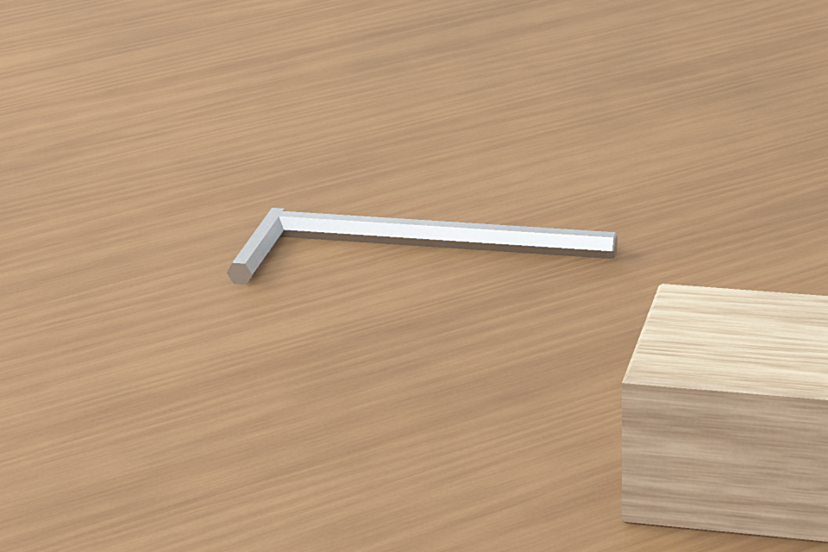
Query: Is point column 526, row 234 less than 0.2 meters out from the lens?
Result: No.
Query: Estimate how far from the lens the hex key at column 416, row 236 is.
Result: ~0.596 meters.
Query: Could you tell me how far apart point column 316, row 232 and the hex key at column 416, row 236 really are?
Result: ~0.025 meters.
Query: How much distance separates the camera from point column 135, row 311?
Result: ~0.570 meters.
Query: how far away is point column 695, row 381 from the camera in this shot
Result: ~0.460 meters.
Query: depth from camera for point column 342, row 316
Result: ~0.564 meters.
